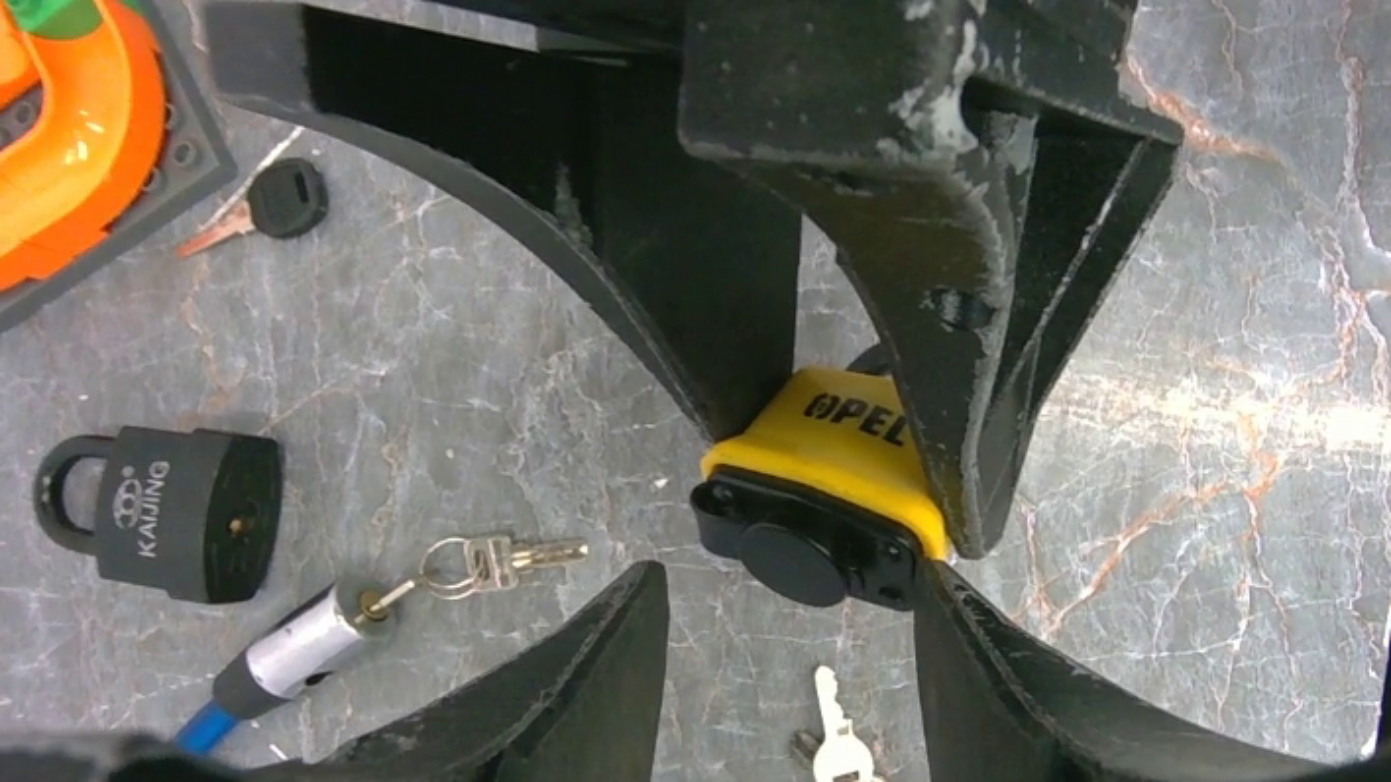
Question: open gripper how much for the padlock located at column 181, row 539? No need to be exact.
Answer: 50 millimeters

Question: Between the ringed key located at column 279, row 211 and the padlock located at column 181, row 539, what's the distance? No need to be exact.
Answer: 117 millimeters

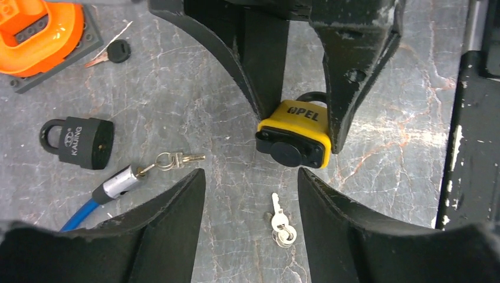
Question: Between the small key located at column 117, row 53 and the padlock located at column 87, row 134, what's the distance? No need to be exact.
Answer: 102 millimeters

